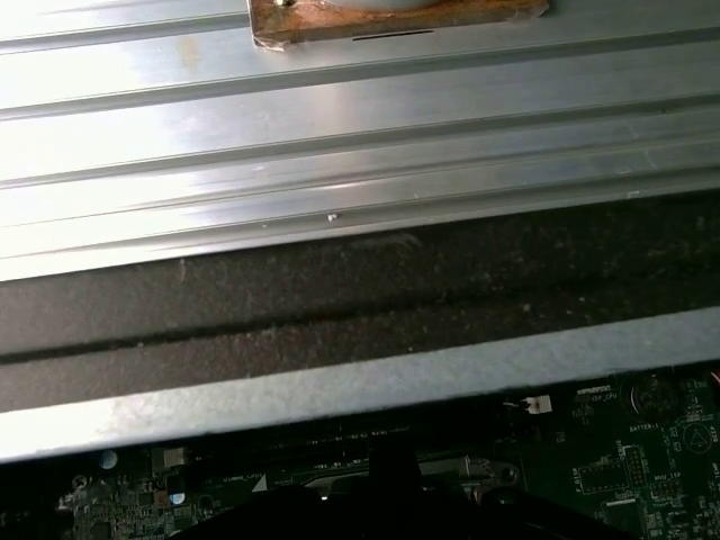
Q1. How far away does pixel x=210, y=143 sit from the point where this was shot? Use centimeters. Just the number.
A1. 22.8

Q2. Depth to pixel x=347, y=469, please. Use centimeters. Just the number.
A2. 18.4

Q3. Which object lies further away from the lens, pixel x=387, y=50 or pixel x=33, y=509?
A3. pixel x=387, y=50

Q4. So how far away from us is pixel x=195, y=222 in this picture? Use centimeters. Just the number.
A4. 22.2

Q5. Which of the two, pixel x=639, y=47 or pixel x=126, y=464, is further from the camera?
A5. pixel x=639, y=47

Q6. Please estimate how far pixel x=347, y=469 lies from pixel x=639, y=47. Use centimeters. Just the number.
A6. 26.5

